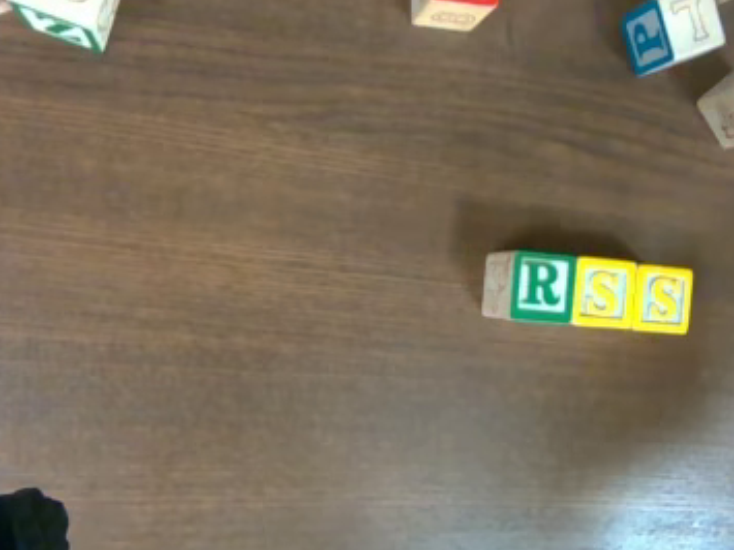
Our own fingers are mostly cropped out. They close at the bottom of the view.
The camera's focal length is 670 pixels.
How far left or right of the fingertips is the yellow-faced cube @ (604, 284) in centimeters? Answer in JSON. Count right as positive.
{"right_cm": 9.4}

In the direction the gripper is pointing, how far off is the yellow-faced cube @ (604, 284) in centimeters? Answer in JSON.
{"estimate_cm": 19.9}

